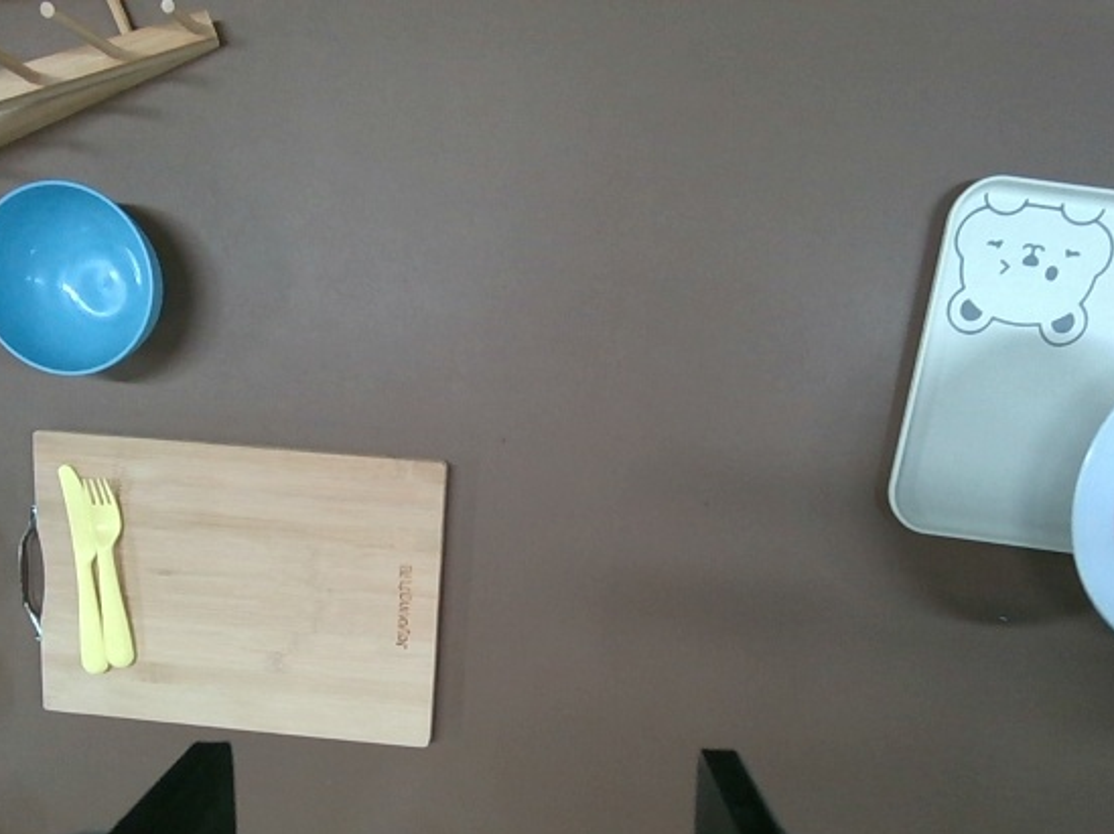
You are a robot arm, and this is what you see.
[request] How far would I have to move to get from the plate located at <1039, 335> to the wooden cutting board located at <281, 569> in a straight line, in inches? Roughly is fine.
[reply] 24 in or so.
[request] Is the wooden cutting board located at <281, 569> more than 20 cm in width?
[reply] yes
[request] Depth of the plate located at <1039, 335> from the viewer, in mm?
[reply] 587 mm from the camera.
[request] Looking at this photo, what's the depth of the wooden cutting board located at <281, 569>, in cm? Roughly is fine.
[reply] That's 63 cm.
